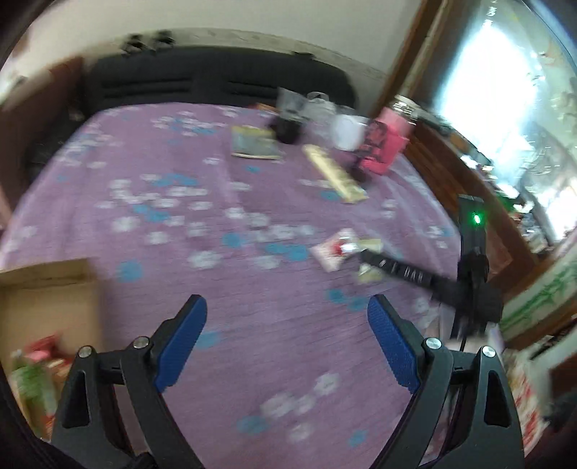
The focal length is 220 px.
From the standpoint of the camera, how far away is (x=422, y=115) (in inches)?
35.35

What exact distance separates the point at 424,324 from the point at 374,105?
5.390 feet

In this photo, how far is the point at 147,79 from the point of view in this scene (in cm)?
81.0

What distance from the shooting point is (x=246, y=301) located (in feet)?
0.67

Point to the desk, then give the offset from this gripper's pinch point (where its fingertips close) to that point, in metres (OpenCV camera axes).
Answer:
(216,318), offset (-0.063, 0.038, 0.055)

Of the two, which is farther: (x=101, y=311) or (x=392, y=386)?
(x=392, y=386)

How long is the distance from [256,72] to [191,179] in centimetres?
111.7

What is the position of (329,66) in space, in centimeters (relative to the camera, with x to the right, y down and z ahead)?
(28.4, -112.2, 111.5)

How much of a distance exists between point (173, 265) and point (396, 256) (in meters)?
0.29

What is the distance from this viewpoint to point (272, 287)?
0.724 feet

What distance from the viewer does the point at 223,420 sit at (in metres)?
0.13

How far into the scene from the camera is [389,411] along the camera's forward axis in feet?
0.52

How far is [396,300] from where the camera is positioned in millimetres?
251

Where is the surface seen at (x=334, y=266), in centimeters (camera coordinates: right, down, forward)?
(5.6, 3.4, 25.3)

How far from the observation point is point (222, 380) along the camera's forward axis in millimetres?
152

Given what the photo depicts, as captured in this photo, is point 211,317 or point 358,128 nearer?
point 211,317

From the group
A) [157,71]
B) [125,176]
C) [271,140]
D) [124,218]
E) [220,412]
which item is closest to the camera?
[220,412]

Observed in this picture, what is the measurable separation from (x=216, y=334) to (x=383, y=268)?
0.530 feet

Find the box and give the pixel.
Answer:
(47, 288)
